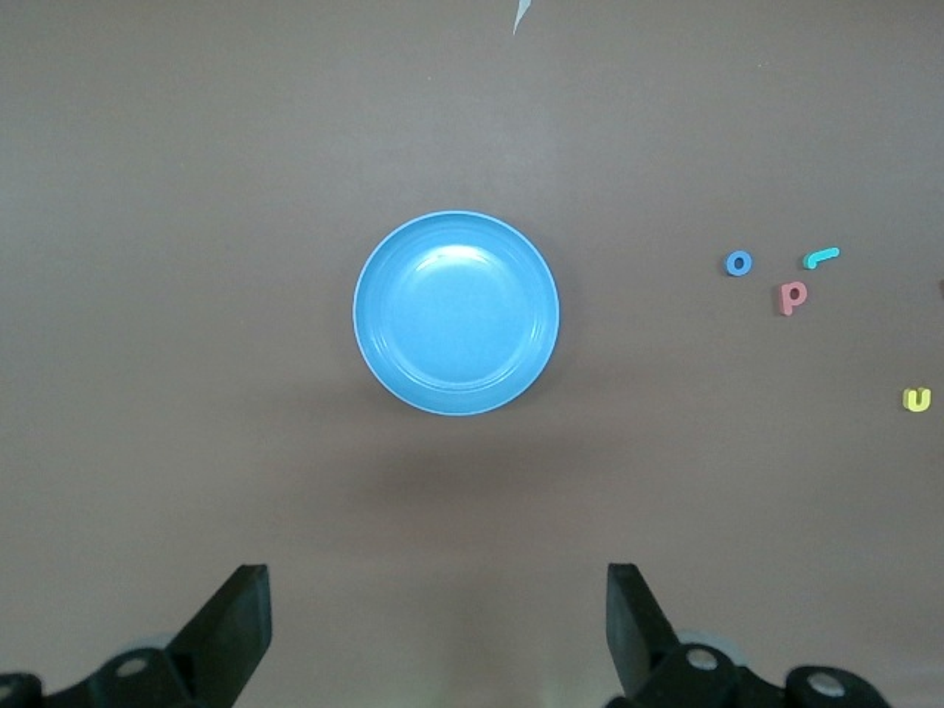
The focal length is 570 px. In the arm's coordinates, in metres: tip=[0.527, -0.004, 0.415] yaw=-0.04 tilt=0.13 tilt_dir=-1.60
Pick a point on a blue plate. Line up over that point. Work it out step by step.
Blue plate: pixel (457, 310)
Going straight down, the gripper lands at: (465, 333)
Offset right in the picture ≈ -0.007 m
Offset up in the picture ≈ 0.023 m
Picture right, in the arm's axes = (cos(yaw), sin(yaw)) = (cos(-0.04), sin(-0.04)) = (0.999, -0.040)
Picture up, in the arm's axes = (-sin(yaw), cos(yaw)) = (0.040, 0.999)
Move = offset right × picture right + offset up × picture up = -0.007 × (0.999, -0.040) + 0.023 × (0.040, 0.999) = (-0.006, 0.023) m
Target = tip + move = (0.527, -0.004) + (-0.006, 0.023) = (0.521, 0.019) m
Length of the move = √((-0.006)² + 0.023²) = 0.024 m
Lined up already (within 0.02 m)? 0.024 ≥ 0.02, so no
